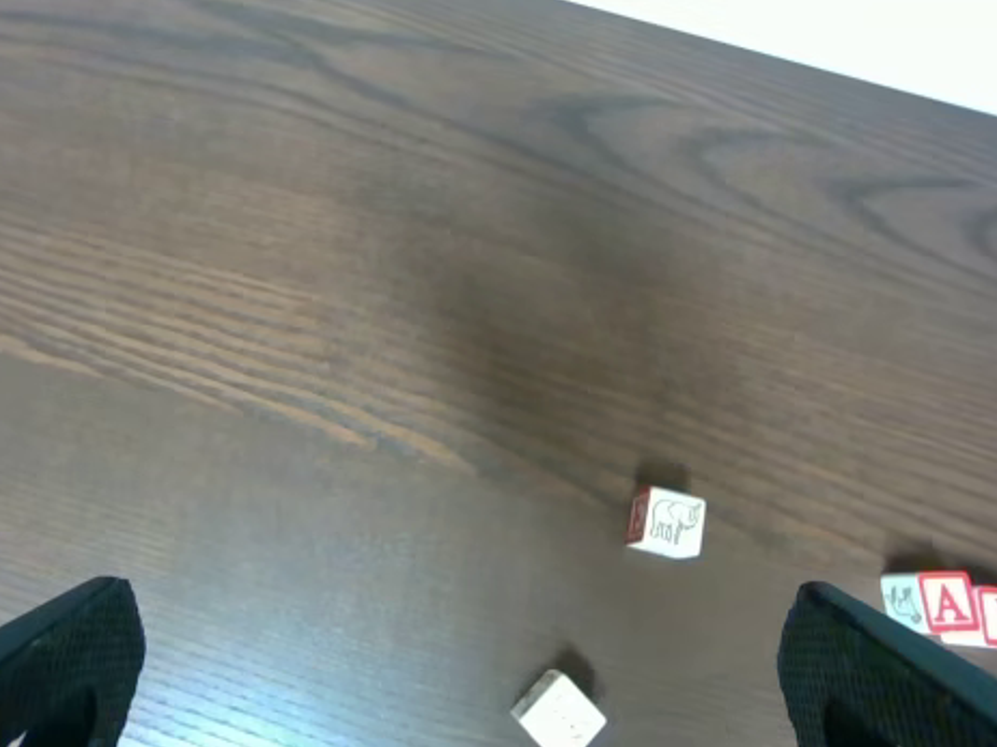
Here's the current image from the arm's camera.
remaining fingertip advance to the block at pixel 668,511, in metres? 0.223 metres
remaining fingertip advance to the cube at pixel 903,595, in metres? 0.212 metres
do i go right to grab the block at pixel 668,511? Yes
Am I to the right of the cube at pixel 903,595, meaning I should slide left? No
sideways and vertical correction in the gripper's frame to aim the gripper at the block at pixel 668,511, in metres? Right by 0.112 metres, down by 0.154 metres
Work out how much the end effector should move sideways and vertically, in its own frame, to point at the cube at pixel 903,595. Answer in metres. Right by 0.242 metres, down by 0.202 metres
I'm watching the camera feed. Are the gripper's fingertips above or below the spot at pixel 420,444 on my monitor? Below
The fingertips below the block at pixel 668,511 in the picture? Yes
